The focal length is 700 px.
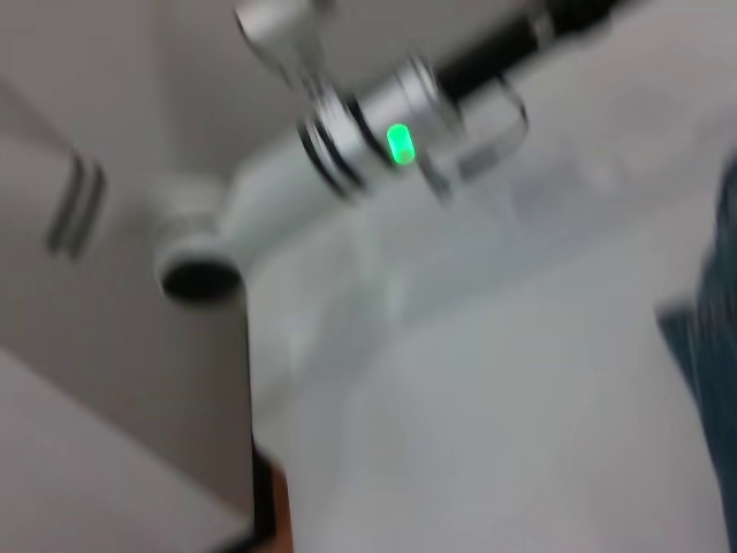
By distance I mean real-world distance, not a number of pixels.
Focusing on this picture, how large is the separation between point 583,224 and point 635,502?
8.42 inches

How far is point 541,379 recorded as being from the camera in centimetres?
38.5

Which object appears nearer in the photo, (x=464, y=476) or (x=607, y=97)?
(x=464, y=476)

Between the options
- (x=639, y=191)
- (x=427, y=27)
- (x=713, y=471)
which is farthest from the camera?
(x=427, y=27)

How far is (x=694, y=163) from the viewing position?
18.12 inches

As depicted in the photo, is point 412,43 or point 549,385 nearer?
point 549,385

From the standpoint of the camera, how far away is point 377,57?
1057 mm

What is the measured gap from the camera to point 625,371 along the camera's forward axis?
0.360 m

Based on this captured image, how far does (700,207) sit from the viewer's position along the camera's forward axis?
1.392 ft

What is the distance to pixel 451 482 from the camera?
367 mm

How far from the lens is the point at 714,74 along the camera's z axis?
0.526 metres

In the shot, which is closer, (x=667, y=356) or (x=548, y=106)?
(x=667, y=356)

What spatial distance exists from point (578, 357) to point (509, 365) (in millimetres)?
41

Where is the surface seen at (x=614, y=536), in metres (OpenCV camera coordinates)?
(0.101, 0.110, 0.300)

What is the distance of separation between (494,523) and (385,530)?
0.064 metres

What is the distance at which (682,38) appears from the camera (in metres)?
0.589

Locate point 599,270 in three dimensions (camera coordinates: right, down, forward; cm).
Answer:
(13.6, -0.5, 42.8)

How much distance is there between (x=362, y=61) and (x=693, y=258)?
75.6 cm

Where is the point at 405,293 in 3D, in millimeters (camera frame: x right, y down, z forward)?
(22, 11, 518)

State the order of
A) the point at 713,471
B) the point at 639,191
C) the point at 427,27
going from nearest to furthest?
the point at 713,471, the point at 639,191, the point at 427,27

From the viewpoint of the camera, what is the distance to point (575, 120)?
0.581 metres

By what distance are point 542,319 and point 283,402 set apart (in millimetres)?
198

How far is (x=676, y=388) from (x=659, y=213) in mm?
142
